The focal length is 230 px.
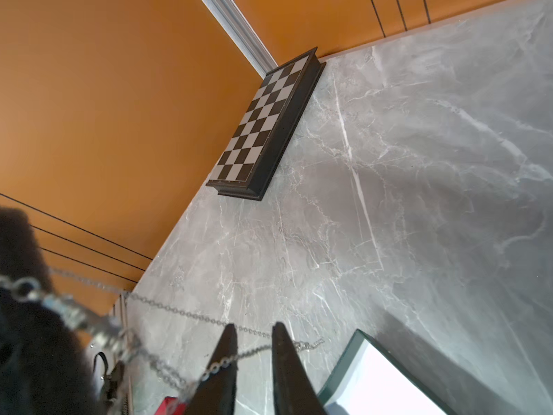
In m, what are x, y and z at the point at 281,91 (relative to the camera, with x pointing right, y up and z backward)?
(0.008, 0.221, -0.475)

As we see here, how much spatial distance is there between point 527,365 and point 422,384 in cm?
6.0

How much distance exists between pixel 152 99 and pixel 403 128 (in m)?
0.546

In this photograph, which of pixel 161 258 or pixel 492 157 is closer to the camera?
pixel 492 157

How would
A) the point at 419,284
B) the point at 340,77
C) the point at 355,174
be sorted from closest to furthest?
the point at 419,284 < the point at 355,174 < the point at 340,77

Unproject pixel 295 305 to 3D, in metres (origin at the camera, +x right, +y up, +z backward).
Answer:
(0.020, -0.106, -0.275)

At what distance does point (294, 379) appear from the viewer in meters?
0.068

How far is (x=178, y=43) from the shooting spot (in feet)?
1.790

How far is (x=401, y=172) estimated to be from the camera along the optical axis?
0.900 feet

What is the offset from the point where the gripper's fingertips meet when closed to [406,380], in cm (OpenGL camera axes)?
(10.7, -7.4, -9.4)

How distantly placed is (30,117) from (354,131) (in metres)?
0.622

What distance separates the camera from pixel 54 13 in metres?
0.406

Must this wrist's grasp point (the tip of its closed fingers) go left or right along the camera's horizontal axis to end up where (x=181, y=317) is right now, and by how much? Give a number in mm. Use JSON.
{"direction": "left", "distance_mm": 160}

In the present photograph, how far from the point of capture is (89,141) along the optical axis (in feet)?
1.604

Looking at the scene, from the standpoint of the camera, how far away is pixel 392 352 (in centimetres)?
20.4

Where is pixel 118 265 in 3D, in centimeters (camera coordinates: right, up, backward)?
(-42.9, -14.6, -59.2)

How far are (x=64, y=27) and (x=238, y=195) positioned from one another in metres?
0.475

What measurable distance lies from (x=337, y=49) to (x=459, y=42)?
0.266 m

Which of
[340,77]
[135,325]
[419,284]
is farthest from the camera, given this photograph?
[135,325]

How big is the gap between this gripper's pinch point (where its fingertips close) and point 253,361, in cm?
21.6

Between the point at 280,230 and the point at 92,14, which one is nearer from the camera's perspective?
the point at 280,230

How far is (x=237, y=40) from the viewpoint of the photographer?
619mm

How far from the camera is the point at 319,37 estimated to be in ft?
1.705

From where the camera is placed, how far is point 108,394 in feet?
1.291

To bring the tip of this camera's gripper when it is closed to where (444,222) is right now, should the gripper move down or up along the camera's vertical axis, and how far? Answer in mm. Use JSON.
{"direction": "up", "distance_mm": 37}

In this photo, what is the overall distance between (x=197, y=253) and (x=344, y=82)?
0.409 meters

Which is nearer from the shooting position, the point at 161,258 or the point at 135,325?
the point at 135,325
